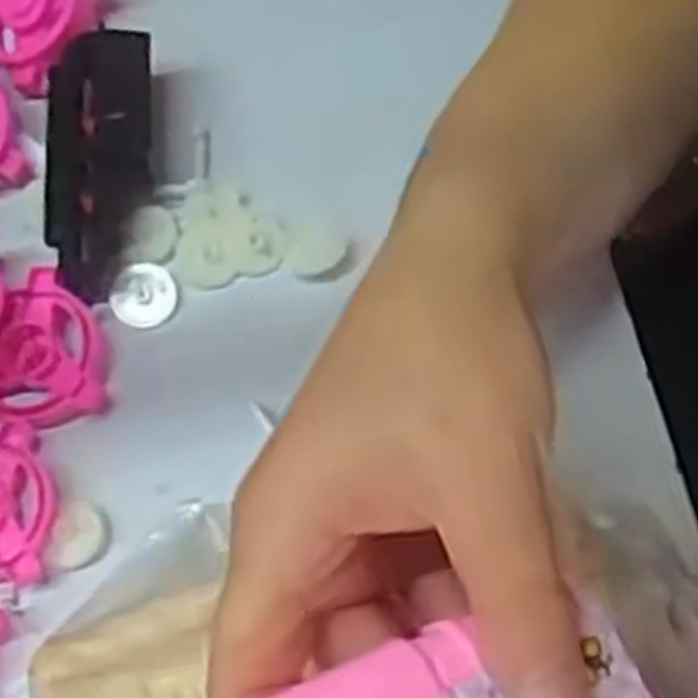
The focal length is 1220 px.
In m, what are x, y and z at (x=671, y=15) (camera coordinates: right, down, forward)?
(0.096, -0.099, 0.367)

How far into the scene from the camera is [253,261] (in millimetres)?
442

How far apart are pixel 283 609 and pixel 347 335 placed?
0.067m

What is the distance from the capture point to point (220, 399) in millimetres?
428

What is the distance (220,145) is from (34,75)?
7.5 centimetres

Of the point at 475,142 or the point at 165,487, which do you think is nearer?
the point at 475,142

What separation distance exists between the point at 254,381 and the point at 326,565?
6.47 inches

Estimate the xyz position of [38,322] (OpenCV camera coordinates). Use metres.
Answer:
(-0.110, -0.009, 0.431)

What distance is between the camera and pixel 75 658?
0.359 meters

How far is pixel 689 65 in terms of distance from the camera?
36.8cm

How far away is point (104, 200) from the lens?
1.426 ft

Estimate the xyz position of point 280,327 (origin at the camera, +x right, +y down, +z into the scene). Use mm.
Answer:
(-24, -7, 436)

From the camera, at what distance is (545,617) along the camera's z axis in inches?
10.15

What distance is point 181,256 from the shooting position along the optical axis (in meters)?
0.442

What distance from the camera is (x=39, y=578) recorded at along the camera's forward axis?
0.398 m

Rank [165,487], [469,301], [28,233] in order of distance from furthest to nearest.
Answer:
[28,233]
[165,487]
[469,301]

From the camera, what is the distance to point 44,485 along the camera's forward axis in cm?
40.7

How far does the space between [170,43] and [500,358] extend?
0.264m

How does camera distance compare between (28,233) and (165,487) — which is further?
(28,233)

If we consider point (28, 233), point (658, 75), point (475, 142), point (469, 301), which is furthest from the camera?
point (28, 233)

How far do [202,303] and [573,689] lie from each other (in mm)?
228

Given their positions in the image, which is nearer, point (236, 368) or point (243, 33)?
point (236, 368)

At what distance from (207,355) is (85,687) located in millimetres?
126
